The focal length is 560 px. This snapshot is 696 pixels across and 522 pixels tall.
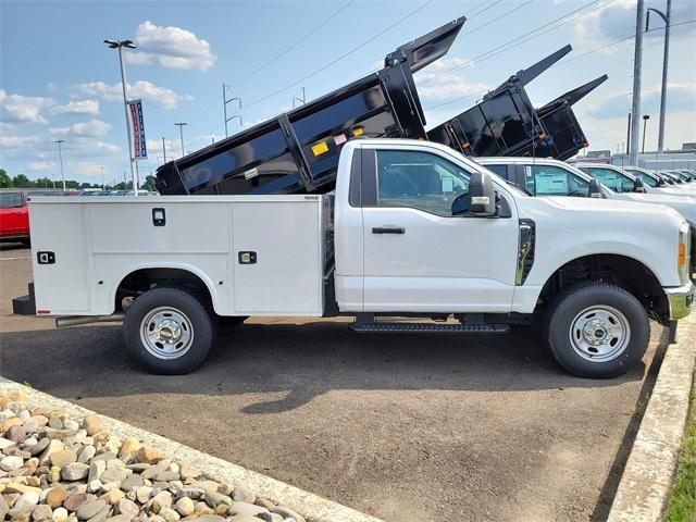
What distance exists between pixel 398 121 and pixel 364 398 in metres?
3.10

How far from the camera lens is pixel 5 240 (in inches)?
690

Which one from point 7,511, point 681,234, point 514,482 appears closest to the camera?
point 7,511

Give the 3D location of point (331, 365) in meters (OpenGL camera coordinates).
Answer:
(-0.17, -1.06, -5.62)

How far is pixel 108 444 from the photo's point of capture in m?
3.56

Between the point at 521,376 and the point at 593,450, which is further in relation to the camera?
the point at 521,376

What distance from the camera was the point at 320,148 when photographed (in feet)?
19.8

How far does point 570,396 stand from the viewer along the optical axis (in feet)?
15.6

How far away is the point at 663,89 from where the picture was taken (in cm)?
3008

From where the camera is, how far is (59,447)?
11.3 feet

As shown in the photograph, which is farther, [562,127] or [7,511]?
[562,127]

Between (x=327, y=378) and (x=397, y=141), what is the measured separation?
232 centimetres

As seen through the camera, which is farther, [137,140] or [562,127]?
[137,140]

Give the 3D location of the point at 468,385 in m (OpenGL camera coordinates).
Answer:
(1.08, -1.12, -5.04)

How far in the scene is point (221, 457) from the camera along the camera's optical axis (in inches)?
149

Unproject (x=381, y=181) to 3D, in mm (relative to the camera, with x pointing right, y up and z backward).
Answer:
(307, 740, -5172)

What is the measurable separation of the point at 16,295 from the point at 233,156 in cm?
603

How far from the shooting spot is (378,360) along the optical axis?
227 inches

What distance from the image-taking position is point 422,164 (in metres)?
5.16

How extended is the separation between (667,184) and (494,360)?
52.8 feet

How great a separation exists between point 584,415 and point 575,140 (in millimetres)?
8498

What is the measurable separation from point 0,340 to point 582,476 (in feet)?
21.4

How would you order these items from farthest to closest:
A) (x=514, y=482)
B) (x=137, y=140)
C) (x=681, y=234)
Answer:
(x=137, y=140)
(x=681, y=234)
(x=514, y=482)
